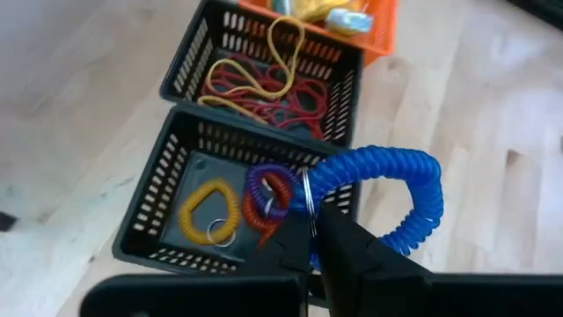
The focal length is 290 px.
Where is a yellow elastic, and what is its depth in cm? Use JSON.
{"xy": [217, 185], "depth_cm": 24.3}
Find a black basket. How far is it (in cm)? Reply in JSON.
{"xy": [227, 27], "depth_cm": 27.3}
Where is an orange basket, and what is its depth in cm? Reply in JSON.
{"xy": [376, 42], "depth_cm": 29.0}
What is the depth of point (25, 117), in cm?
23.9
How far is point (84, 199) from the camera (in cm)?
22.9
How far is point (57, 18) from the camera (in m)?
0.27
